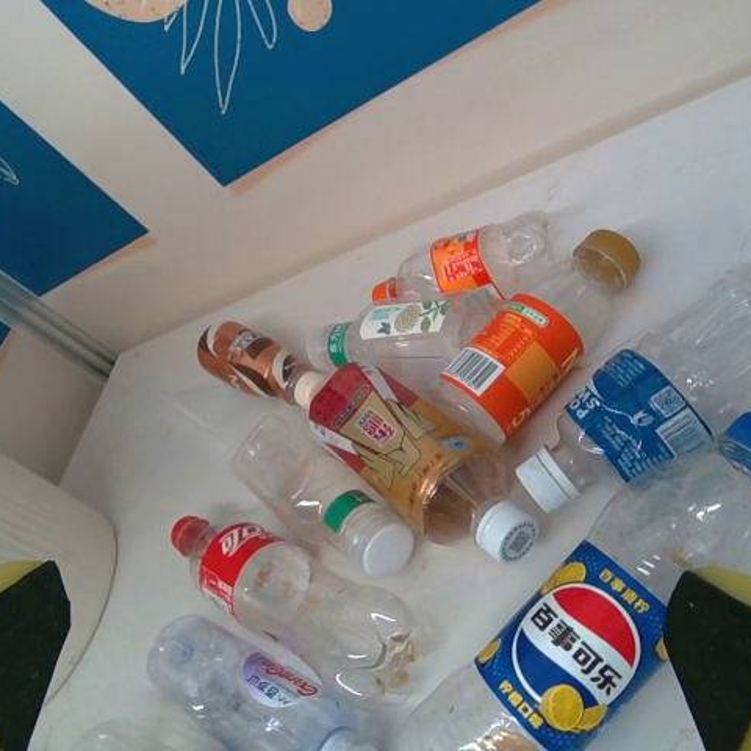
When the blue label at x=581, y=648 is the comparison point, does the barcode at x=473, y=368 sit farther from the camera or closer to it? farther
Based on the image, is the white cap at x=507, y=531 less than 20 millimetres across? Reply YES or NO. NO
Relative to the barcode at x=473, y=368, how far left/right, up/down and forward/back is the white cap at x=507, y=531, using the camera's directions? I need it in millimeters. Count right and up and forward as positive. 8, -85, -51
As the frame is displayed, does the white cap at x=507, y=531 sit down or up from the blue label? up
